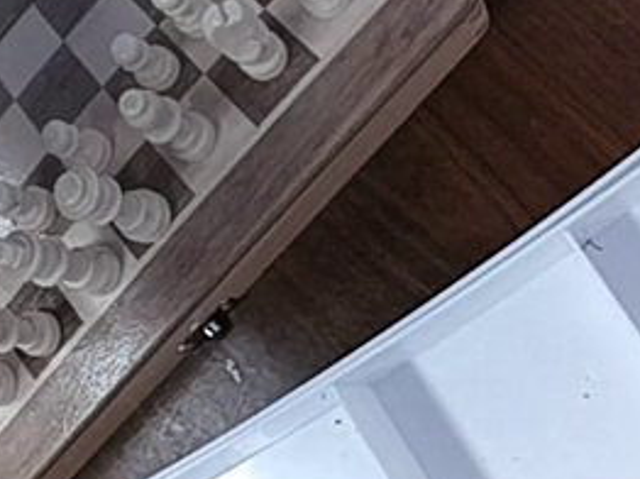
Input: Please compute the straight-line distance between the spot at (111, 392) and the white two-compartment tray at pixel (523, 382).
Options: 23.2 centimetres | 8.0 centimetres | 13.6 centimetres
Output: 13.6 centimetres
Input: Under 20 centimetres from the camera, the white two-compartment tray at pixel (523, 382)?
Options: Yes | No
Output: No
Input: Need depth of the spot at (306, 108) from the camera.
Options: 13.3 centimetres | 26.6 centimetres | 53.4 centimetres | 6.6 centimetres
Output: 26.6 centimetres
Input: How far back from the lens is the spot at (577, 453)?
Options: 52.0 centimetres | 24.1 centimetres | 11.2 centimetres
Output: 24.1 centimetres
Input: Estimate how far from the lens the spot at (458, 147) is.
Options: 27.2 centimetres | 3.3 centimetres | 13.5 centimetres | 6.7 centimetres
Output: 27.2 centimetres
